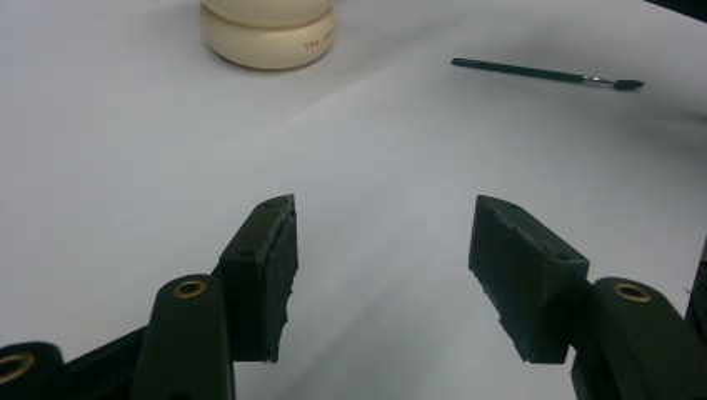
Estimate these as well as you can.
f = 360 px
Input: Please tell me the depth of point 387,189 as seen from the camera. Report lengths in centimeters. Answer in a sentence.
Output: In this image, the depth of point 387,189 is roughly 21.4 centimetres.
Input: From this vantage point, how far off is point 416,175? Report lengths in centimeters. Answer in a sentence.
Output: From the viewpoint of this photo, point 416,175 is 22.3 centimetres away.
Input: What distance is point 34,144 from the camera at? Report lengths in centimeters. Answer in a sentence.
Output: The distance from the camera to point 34,144 comes out to 20.5 centimetres.
